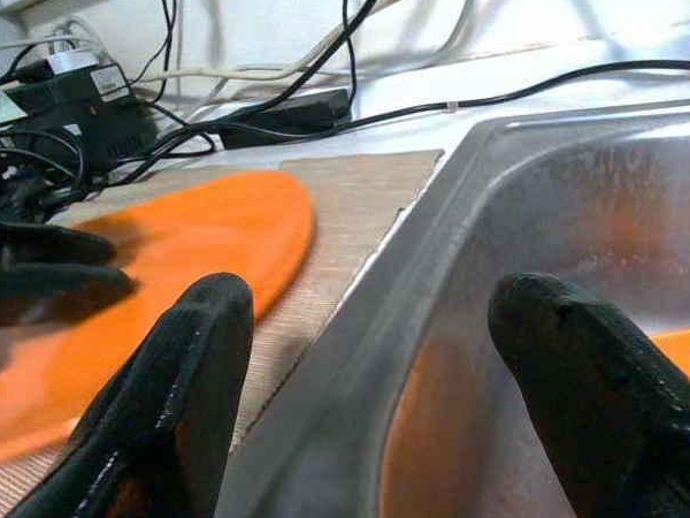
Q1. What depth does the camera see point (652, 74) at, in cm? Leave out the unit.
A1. 35.6

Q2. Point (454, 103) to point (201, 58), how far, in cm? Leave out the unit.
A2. 30.9

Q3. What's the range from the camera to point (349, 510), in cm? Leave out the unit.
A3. 11.6

